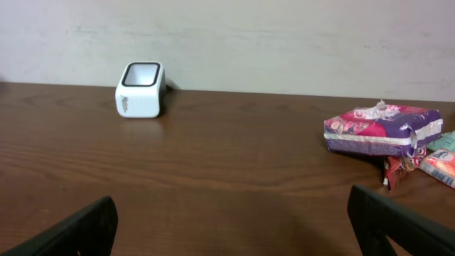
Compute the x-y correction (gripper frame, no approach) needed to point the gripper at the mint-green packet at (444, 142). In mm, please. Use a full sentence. To center the mint-green packet at (444, 142) on the tool axis, the gripper moves 345 millimetres to the right and 101 millimetres down.
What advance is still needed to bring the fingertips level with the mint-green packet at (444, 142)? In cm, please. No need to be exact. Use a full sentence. The axial distance from the jaws to the mint-green packet at (444, 142) is 25 centimetres.
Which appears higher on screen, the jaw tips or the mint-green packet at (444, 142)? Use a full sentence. In the photo, the mint-green packet at (444, 142) appears higher than the jaw tips.
